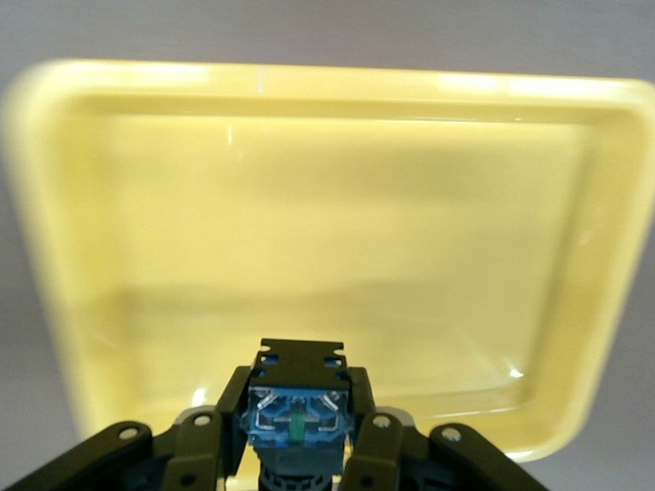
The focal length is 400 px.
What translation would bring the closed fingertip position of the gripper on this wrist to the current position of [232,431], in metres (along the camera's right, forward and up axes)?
(-0.020, -0.039, 0.002)

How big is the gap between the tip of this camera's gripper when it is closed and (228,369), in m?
0.119

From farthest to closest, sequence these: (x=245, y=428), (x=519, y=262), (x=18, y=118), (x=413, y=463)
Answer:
(x=519, y=262), (x=18, y=118), (x=245, y=428), (x=413, y=463)

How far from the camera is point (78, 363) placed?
0.711ft

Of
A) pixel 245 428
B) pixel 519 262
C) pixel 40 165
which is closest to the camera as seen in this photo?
pixel 245 428

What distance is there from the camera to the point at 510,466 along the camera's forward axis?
0.316 feet

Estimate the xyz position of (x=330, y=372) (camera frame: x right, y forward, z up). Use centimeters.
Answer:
(0.0, 13.8, -4.4)

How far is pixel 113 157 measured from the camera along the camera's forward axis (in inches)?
8.13

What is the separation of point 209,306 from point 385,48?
18.1cm

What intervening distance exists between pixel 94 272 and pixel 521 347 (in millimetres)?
287

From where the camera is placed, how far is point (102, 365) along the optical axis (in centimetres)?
22.1

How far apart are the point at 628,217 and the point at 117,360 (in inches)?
12.45

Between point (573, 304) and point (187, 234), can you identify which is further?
point (573, 304)

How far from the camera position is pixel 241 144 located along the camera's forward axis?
216mm

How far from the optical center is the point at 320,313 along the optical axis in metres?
0.260

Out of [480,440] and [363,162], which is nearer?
[480,440]

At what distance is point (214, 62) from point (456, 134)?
0.139 metres

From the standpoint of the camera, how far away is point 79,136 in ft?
0.612

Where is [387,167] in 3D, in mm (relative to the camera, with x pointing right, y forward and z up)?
(33, 232, 47)

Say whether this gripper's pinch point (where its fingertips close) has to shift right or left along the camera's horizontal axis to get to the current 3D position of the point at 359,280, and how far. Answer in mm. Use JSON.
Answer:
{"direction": "right", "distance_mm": 30}

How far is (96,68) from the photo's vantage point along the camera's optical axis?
17.1 cm

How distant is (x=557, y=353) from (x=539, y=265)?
71 mm

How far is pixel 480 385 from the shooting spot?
301 mm

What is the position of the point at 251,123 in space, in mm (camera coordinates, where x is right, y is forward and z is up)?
(-42, 213, 67)

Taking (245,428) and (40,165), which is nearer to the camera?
(245,428)

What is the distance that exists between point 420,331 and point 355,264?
7.1cm

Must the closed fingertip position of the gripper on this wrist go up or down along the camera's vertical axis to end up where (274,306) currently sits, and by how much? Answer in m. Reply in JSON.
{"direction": "up", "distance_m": 0.022}
